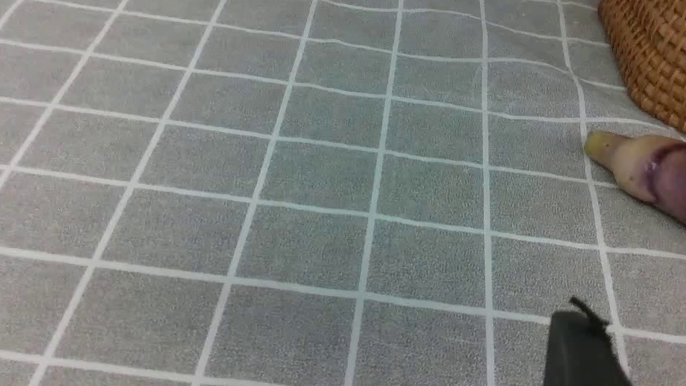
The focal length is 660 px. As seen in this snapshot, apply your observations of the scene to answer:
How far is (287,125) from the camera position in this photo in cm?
29.5

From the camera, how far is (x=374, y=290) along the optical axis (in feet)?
0.78

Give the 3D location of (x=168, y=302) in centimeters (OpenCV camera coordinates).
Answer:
(-5.8, 3.7, 22.9)

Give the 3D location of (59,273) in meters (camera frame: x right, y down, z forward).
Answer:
(-0.096, 0.027, 0.234)

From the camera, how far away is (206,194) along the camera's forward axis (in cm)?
26.3

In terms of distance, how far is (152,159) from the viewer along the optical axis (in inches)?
10.82

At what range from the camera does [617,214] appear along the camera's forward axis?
0.27 metres

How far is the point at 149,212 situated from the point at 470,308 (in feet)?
0.41

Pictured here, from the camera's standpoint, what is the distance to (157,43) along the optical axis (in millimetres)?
330

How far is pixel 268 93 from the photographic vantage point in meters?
0.31

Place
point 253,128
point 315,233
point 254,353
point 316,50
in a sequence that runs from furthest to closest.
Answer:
1. point 316,50
2. point 253,128
3. point 315,233
4. point 254,353

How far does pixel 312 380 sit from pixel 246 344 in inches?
1.00

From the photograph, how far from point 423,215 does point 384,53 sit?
11.1 cm

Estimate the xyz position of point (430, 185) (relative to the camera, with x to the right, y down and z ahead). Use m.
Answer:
(0.036, -0.003, 0.275)

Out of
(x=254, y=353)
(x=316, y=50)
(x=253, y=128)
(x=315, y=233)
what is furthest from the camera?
(x=316, y=50)

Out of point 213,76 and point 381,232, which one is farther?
point 213,76

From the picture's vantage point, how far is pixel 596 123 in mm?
310

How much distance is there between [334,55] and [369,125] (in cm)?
5.5

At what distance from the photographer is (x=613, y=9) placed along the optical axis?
35.8 centimetres

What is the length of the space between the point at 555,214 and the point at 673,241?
4.8 cm

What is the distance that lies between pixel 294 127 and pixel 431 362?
0.409 feet

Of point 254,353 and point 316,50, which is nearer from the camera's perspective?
point 254,353

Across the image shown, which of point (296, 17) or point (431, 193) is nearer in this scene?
point (431, 193)
